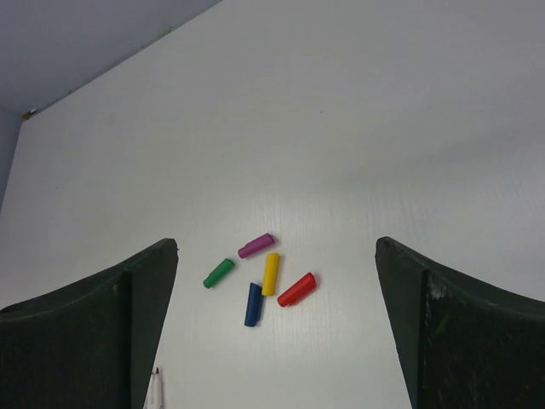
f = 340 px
Measured from the camera, the spot at (200, 271) is 38.2 centimetres away.
Measured from the camera, the farther of the spot at (59, 239) and the spot at (493, 243) is the spot at (59, 239).
The real-world distance between the spot at (404, 104) and the spot at (138, 255) is approximately 27.3 centimetres.
Measured from the camera, the spot at (138, 255) is 11.9 centimetres away.
In the depth comparison of the spot at (340, 313) and the spot at (128, 115), the closer one is the spot at (340, 313).
The z-distance from the camera to the spot at (404, 104) is 30.4 centimetres.
The spot at (200, 271) and the spot at (493, 243) are 28.7 centimetres apart.
